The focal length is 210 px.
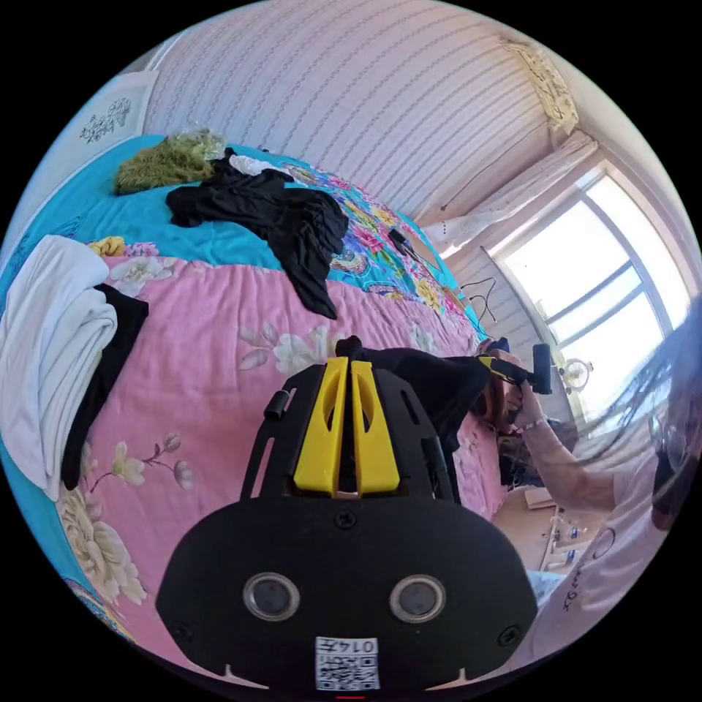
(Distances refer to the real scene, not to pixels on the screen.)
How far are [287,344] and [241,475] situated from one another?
0.796 feet

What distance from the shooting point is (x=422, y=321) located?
0.765 meters

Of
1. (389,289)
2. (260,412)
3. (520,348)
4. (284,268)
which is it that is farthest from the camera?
(520,348)

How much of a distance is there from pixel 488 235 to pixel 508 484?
7.193 ft

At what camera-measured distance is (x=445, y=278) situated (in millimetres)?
1297

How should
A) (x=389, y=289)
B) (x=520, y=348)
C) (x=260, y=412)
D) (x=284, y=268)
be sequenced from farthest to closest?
(x=520, y=348), (x=389, y=289), (x=284, y=268), (x=260, y=412)

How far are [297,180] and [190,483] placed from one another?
1.174 metres

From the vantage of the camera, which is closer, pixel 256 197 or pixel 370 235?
pixel 256 197

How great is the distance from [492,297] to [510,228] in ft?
2.491

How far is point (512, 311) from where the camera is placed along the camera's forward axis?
5.308 ft

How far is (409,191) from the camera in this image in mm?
1381

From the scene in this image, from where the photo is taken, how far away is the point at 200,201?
0.339 meters

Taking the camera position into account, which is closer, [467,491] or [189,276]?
[189,276]

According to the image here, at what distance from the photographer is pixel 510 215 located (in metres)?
1.315

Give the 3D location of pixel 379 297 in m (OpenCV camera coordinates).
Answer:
(0.084, -0.205, 0.675)

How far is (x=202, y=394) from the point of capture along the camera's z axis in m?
0.255

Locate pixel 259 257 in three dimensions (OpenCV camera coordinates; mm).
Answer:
(-234, -249, 439)

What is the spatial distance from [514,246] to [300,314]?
235.6cm

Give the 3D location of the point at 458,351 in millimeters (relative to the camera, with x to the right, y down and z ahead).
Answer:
(451, -32, 835)

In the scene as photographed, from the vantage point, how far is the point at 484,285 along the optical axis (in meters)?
1.811

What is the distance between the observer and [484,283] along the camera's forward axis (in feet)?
5.941

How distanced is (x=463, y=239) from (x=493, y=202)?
0.520 metres
